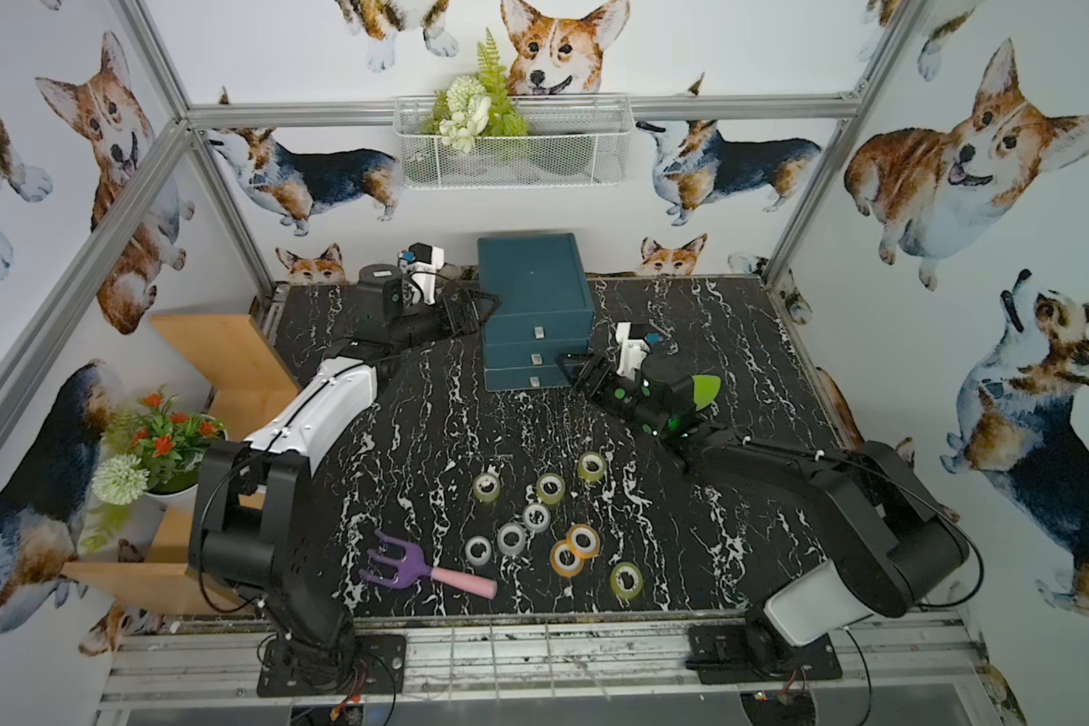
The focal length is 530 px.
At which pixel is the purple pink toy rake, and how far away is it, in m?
(409, 569), 0.838 m
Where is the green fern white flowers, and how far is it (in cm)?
(469, 108), 80.8 cm
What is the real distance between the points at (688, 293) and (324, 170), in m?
0.831
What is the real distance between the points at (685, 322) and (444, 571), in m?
0.716
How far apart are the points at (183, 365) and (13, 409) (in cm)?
33.3
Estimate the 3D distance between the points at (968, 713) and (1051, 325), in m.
0.529
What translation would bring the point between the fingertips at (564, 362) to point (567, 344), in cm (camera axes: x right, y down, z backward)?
1.5, -2.7, -7.9
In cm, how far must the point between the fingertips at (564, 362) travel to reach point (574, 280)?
15.5
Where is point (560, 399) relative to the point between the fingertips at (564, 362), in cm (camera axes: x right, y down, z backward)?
1.1, 8.3, -16.3
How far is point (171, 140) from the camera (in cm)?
88.3
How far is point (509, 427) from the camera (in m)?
1.000
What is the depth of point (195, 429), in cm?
75.1
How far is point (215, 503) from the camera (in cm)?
46.9
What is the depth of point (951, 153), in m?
0.795
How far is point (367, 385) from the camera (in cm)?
63.0
